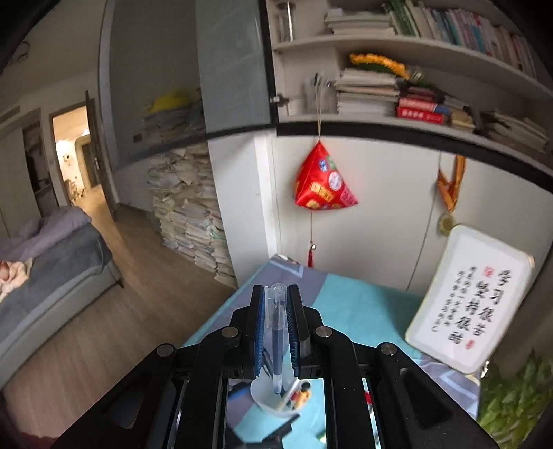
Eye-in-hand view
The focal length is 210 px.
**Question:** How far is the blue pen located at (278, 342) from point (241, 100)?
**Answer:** ~59.4cm.

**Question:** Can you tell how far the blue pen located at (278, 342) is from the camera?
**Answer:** ~11.2cm.

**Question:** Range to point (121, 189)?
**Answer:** ~266.6cm.

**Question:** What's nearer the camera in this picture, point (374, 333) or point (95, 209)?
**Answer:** Point (374, 333).

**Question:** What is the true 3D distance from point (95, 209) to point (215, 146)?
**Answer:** ~393.9cm.

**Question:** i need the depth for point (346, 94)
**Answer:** ~50.2cm.

